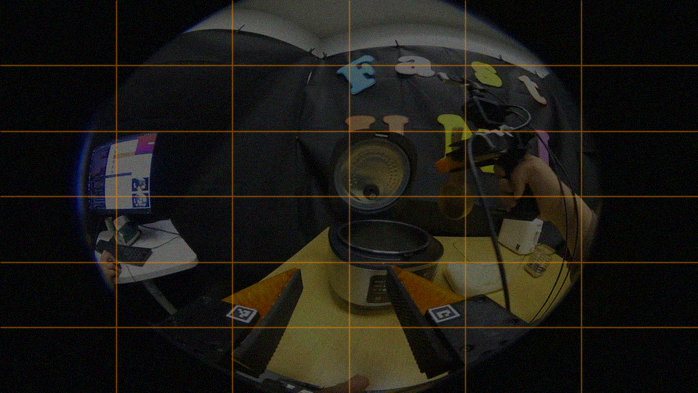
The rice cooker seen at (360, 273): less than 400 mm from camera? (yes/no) yes
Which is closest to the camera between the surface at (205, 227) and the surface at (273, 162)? the surface at (205, 227)
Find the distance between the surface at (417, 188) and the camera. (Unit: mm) 704 mm
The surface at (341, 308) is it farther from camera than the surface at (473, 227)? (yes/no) no
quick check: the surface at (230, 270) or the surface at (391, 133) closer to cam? the surface at (391, 133)
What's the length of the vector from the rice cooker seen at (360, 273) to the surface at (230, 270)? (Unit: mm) 806 mm
